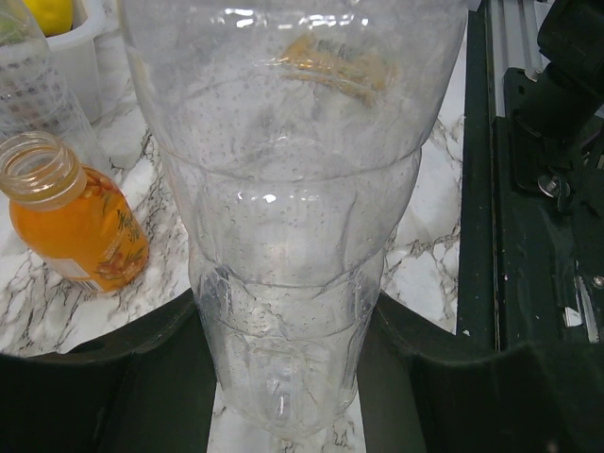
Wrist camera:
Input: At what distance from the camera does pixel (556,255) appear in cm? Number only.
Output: 31.7
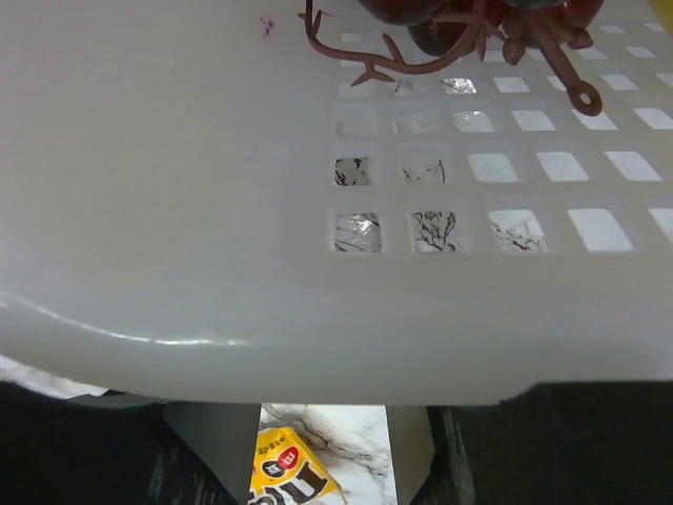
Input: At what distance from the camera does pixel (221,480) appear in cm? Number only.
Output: 8.7
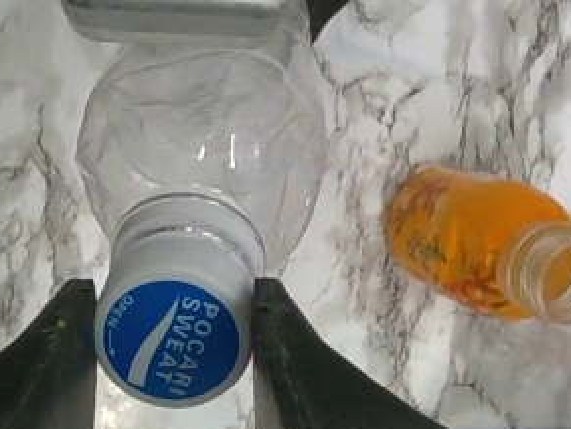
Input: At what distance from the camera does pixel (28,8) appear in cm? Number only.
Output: 34.4
